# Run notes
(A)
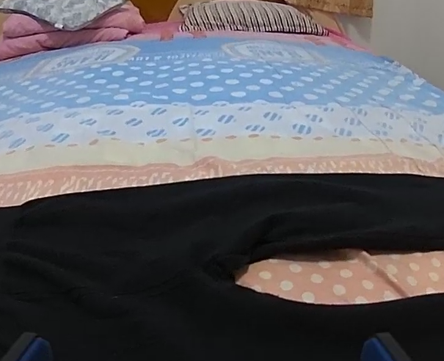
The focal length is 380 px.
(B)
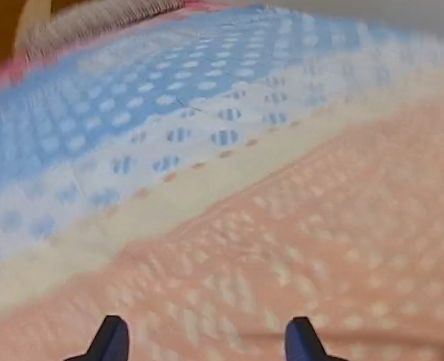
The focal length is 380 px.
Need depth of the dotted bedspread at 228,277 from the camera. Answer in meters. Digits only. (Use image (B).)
0.245
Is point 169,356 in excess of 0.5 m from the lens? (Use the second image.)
No.
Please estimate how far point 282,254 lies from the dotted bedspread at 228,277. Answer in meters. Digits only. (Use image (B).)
0.041
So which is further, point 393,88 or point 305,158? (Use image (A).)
point 393,88
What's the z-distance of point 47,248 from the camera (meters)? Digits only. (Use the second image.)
0.312
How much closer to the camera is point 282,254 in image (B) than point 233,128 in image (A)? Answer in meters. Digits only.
0.318
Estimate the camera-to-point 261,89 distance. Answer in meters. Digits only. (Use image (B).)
0.517
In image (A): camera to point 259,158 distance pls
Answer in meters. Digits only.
0.488
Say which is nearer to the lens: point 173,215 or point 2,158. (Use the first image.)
point 173,215
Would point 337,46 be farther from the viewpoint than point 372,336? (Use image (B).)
Yes.
